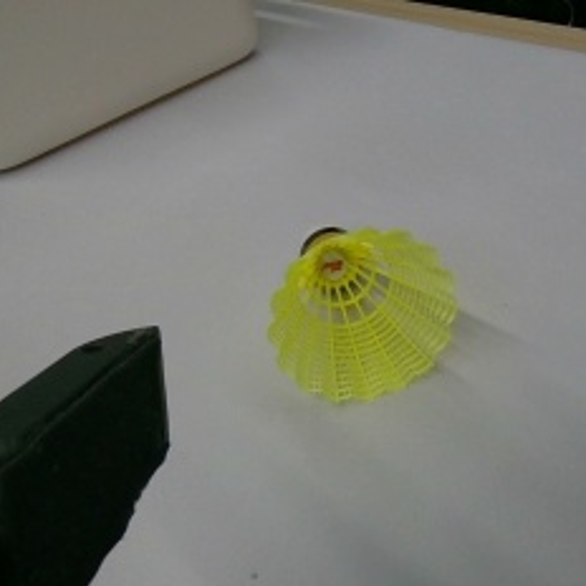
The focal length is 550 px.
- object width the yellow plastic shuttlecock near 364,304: 6.3 cm
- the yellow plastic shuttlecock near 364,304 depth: 22.4 cm
